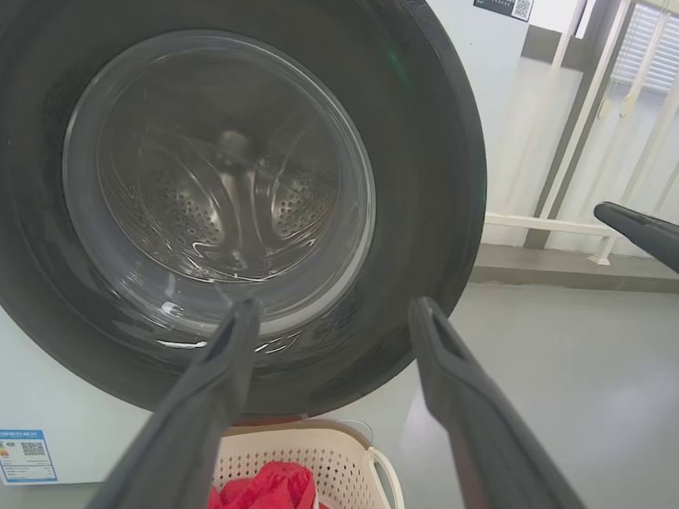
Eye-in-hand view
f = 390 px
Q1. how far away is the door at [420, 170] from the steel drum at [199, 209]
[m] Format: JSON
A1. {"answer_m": 0.250}

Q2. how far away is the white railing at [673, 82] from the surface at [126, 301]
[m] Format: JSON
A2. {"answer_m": 1.925}

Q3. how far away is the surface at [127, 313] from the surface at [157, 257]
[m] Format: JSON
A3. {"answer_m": 0.070}

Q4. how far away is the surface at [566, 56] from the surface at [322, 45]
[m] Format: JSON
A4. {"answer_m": 1.477}

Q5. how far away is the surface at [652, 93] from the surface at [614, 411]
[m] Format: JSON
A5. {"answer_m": 1.250}

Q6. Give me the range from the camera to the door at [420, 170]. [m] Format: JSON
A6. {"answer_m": 0.359}

